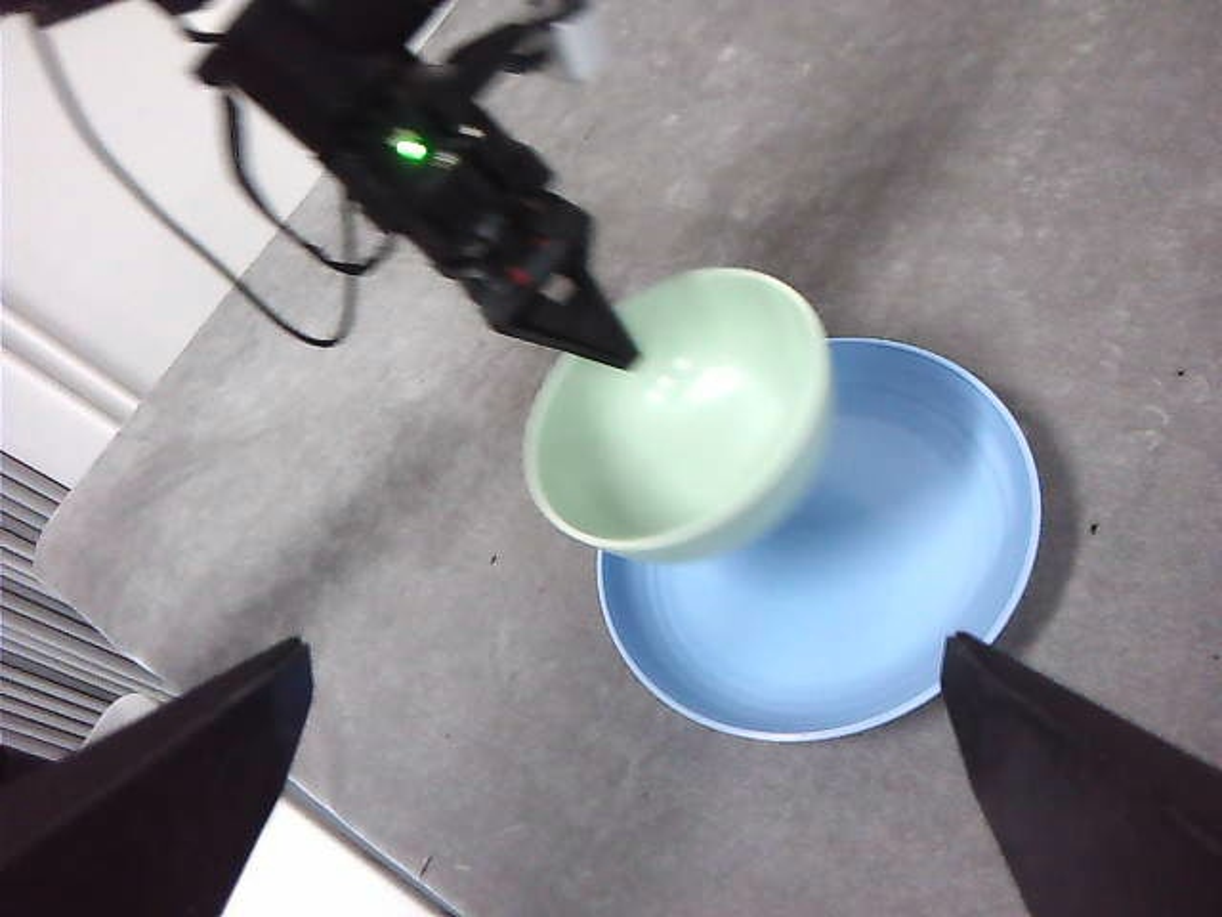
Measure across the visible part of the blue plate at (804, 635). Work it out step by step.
Actual span ≈ 18.7 cm
Edge pixels: (676, 708), (1004, 406)
Apparent span = √((1004 - 676)² + (708 - 406)²) = 446 px
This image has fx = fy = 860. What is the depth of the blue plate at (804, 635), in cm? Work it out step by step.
Distance from the camera = focal length · actual span / apparent span = 860 · 18.7 / 446 = 36.1 cm
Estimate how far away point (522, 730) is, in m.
0.42
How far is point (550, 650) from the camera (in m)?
0.43
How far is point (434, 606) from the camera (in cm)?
48.6
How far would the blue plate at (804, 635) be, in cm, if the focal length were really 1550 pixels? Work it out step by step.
Distance from the camera = focal length · actual span / apparent span = 1550 · 18.7 / 446 = 65.0 cm
